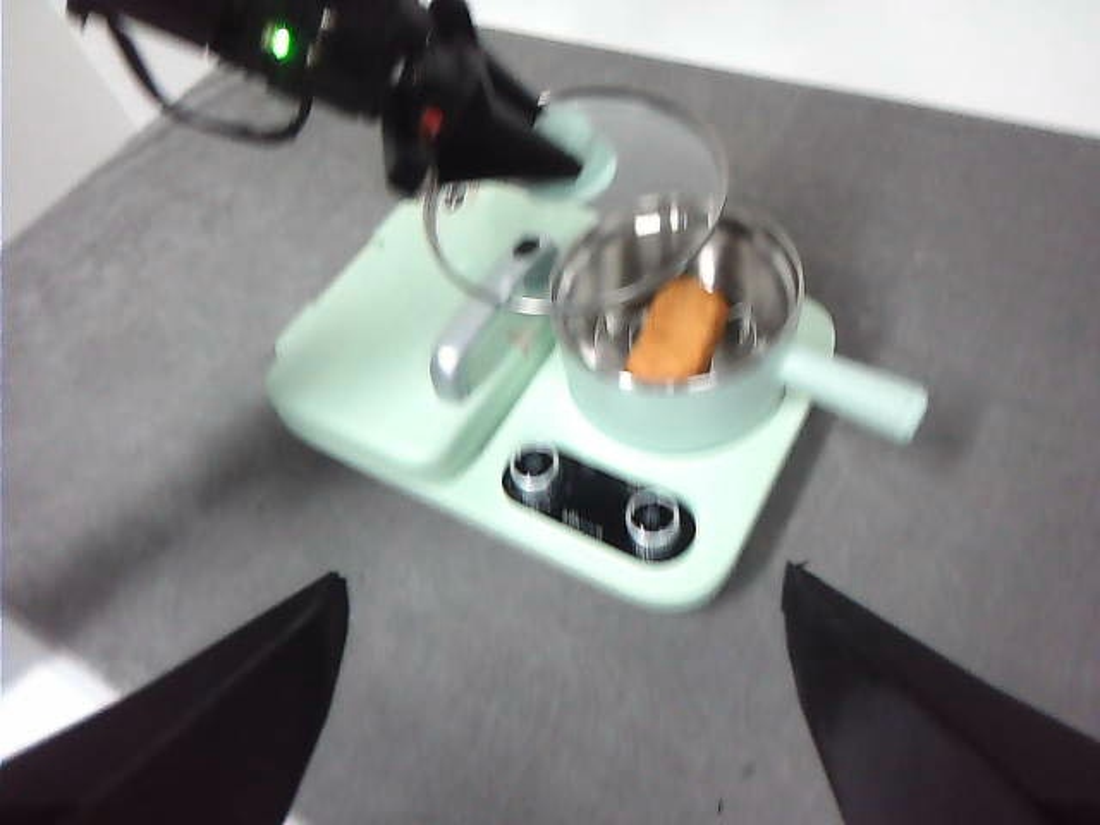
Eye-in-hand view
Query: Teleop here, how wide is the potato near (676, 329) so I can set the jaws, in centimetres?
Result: 4.6 centimetres
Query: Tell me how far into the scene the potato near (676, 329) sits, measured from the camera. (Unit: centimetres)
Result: 46.4 centimetres
